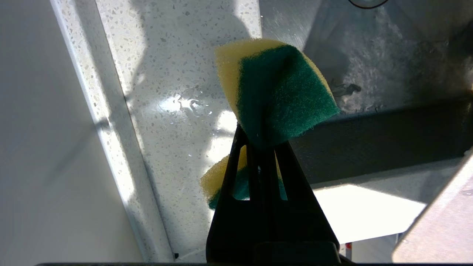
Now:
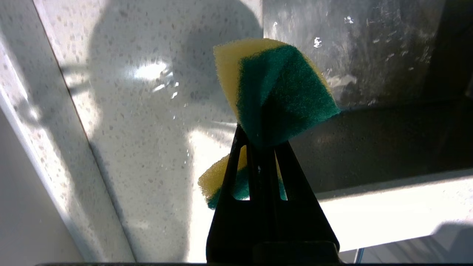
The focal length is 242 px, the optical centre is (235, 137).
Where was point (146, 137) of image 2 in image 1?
[178, 131]
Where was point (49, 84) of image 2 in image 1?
[113, 90]
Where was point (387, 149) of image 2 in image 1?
[394, 145]
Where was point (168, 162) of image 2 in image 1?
[195, 151]
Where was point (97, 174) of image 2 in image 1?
[141, 161]
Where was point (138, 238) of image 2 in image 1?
[172, 221]
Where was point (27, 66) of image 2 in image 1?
[102, 77]
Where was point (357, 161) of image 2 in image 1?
[364, 156]
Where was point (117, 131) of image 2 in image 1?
[157, 127]
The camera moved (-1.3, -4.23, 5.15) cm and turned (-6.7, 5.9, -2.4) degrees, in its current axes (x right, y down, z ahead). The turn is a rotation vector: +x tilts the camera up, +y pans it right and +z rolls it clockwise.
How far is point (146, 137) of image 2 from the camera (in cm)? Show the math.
Match in image 1: (178, 131)
Lens distortion: small
Corrected for the turn = (178, 131) rotated by (6.7, -5.9, 2.4) degrees = (151, 99)
Shift in y = 99 - 137 = -38 px
Pixels from centre = 99 - 137 = -38 px
Depth = (focal length * move down - pixels from centre * move ahead) / shift = (242 * (-4.23) - (-38) * 5.15) / (-38) = (-1023.66 - (-195.7)) / (-38) = -827.96 / (-38) = 21.8 cm
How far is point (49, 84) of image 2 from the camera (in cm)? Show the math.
Match in image 1: (113, 90)
Lens distortion: small
Corrected for the turn = (113, 90) rotated by (6.7, -5.9, 2.4) degrees = (78, 50)
Shift in y = 50 - 84 = -34 px
Pixels from centre = 50 - 137 = -87 px
Depth = (focal length * move down - pixels from centre * move ahead) / shift = (242 * (-4.23) - (-87) * 5.15) / (-34) = (-1023.66 - (-448.05)) / (-34) = -575.61 / (-34) = 16.9 cm
